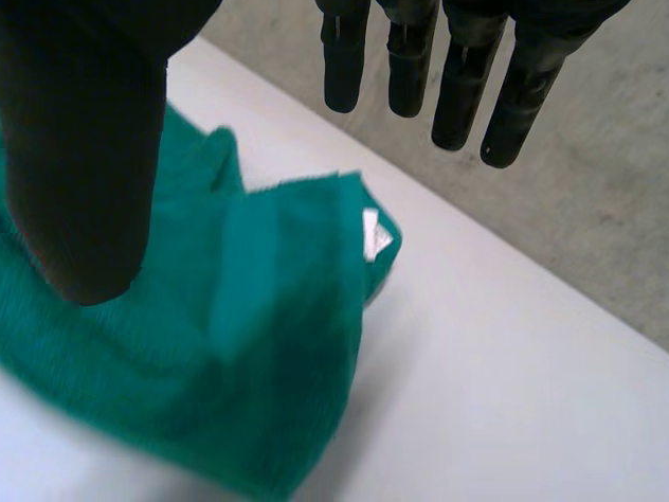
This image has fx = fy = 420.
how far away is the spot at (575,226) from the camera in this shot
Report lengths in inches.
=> about 23.2in
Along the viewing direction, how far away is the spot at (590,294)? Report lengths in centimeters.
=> about 60.4cm
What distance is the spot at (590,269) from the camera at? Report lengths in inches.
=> about 23.4in
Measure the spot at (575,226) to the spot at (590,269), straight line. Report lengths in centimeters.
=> about 6.6cm
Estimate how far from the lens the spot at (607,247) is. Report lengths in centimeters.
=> about 57.6cm
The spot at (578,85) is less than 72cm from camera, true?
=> yep
